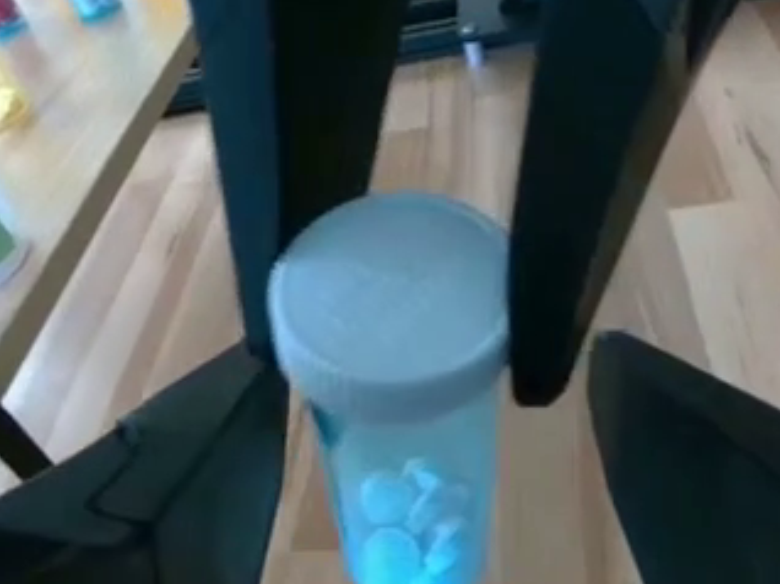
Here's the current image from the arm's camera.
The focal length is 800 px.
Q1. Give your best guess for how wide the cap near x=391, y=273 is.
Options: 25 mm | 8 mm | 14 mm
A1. 25 mm

